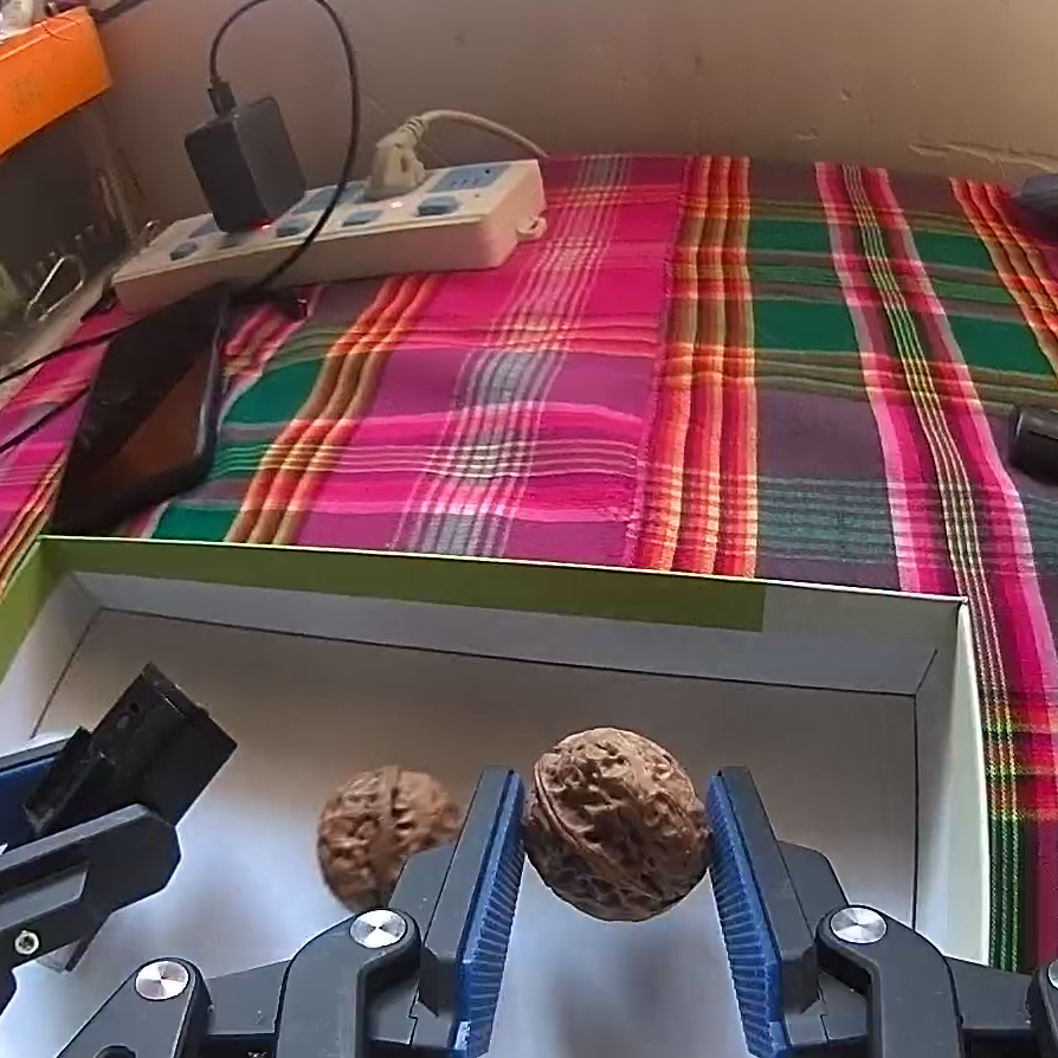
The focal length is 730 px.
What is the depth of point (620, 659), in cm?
15.5
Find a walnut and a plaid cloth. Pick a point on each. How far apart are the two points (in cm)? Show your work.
Walnut: pixel (615, 829), depth: about 10.3 cm
Plaid cloth: pixel (734, 369), depth: about 22.5 cm
Difference across the image: about 11.6 cm
Depth difference = 22.5 - 10.3 = 12.2 cm
Straight-line distance = sqrt(difference across the image^2 + depth difference^2) = sqrt(11.6^2 + 12.2^2) = 16.8 cm
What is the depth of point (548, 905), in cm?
13.2
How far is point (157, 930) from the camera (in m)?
0.133
